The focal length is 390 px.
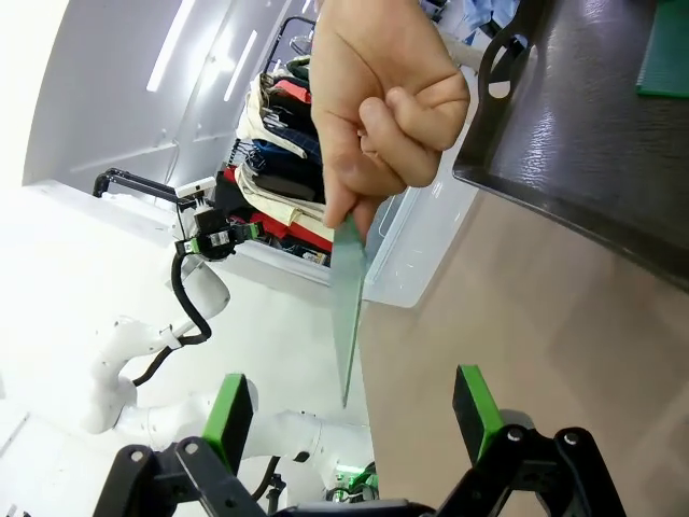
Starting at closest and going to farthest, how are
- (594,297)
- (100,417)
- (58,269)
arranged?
(594,297) < (100,417) < (58,269)

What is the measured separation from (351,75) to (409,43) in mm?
38

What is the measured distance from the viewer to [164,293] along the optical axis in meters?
1.811

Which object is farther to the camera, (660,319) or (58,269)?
(58,269)

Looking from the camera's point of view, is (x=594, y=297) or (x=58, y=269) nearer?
(x=594, y=297)

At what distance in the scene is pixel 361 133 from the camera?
219 millimetres

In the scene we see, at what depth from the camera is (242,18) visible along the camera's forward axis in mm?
3942

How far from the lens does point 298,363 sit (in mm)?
1947

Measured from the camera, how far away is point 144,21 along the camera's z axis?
205.3 centimetres

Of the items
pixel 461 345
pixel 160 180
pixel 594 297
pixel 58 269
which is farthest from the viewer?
pixel 160 180

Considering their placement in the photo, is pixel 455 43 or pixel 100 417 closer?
pixel 100 417

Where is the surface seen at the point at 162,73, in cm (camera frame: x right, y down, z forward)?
(-156.1, -165.0, 276.1)

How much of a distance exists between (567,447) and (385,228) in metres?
0.642

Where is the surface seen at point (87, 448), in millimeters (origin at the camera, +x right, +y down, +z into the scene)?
(-1978, 1389, 2280)

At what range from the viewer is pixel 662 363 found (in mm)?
182

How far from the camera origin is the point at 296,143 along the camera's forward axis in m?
1.665

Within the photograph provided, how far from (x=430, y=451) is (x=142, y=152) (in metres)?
3.548

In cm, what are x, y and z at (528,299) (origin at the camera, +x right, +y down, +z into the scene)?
(18.0, 3.2, 35.3)

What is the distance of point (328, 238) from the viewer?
1928mm

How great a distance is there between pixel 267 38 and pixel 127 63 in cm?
398.6

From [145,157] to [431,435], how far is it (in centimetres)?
365.6

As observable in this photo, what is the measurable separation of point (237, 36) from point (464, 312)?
4.917m

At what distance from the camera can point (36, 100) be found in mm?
1403
